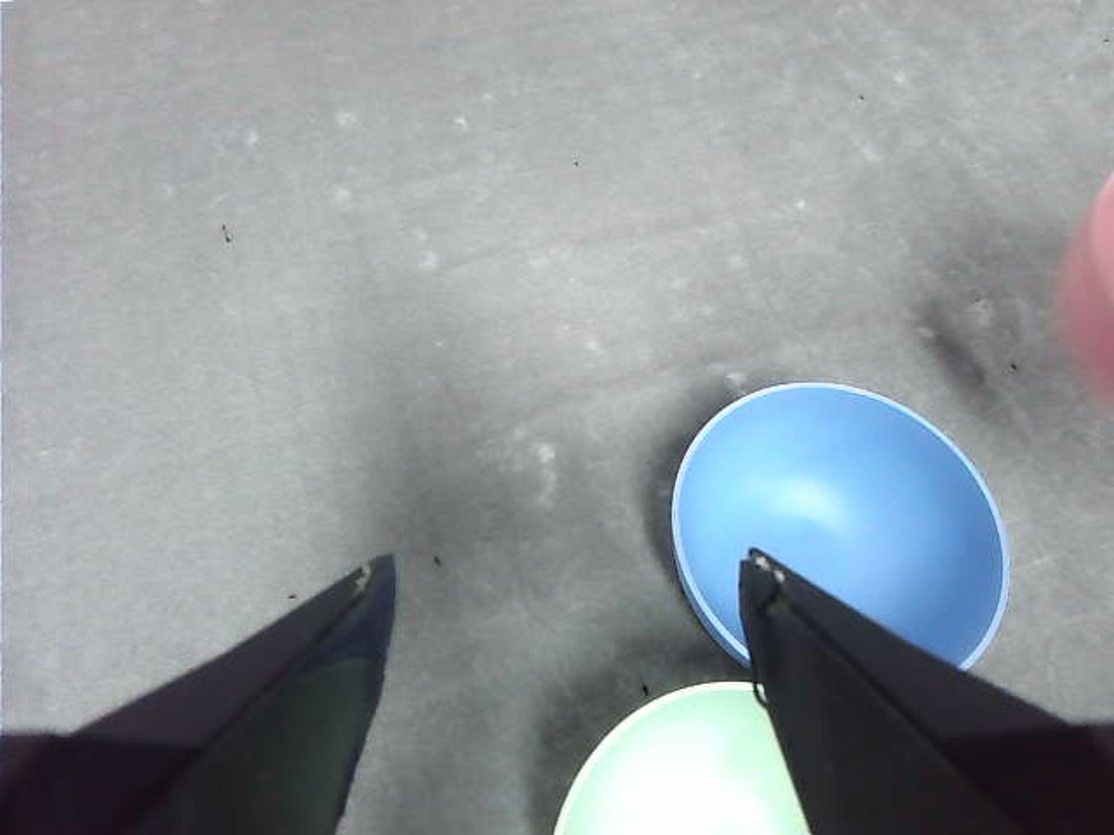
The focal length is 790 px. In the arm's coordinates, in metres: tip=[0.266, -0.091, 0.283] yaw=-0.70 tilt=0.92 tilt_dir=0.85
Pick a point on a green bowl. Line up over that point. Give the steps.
Green bowl: at (693, 766)
Spot straight below the gripper: (557, 792)
Offset right in the image ≈ 0.063 m
Offset up in the image ≈ 0.010 m
Image right, in the arm's axes = (cos(yaw), sin(yaw)) = (cos(-0.70), sin(-0.70)) = (0.765, -0.644)
Image up, in the arm's axes = (-sin(yaw), cos(yaw)) = (0.644, 0.765)
Move = offset right * image right + offset up * image up = 0.063 * (0.765, -0.644) + 0.010 * (0.644, 0.765) = (0.055, -0.033) m
New position = tip + move = (0.266, -0.091) + (0.055, -0.033) = (0.321, -0.124) m
Distance to move = sqrt(0.055^2 + (-0.033)^2) = 0.064 m
Lined up already (within 0.02 m)? 0.064 >= 0.02, so no
